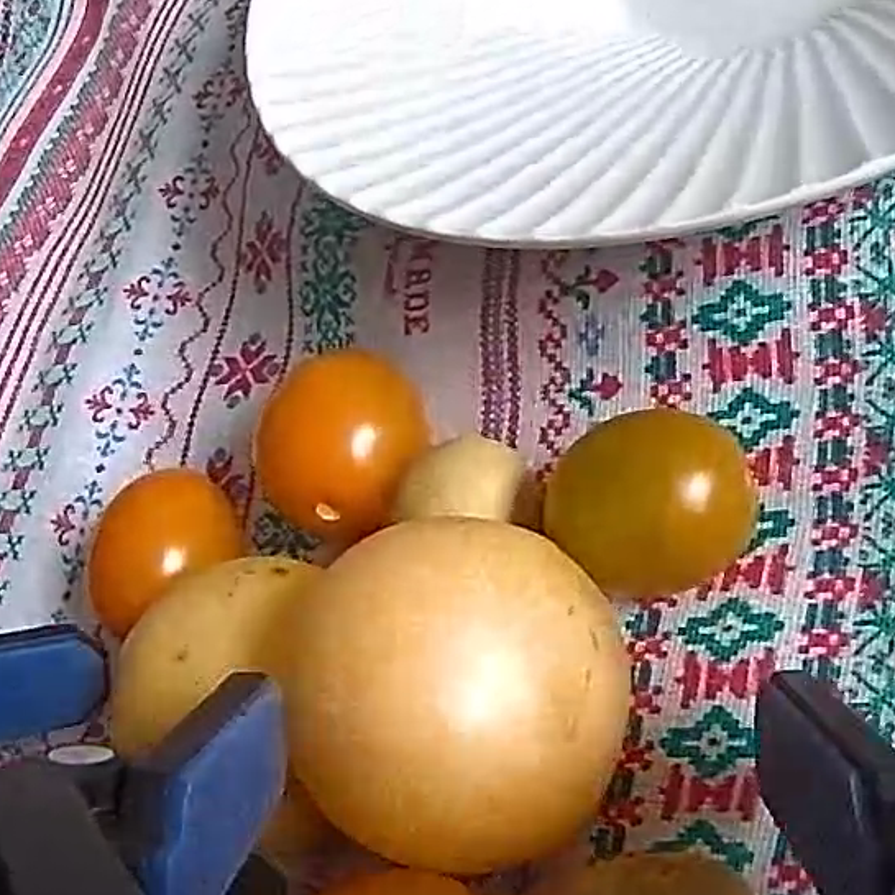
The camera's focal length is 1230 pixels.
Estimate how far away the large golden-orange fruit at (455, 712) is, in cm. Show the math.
True size ≈ 4.9 cm
Edges: (455, 519), (455, 874)
Size in the image = 874 - 519 = 355 px
Depth = focal length · true size / size in the image = 1230 · 4.9 / 355 = 17.0 cm
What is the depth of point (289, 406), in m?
0.213
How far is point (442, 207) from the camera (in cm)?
19.8
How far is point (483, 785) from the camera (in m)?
0.153
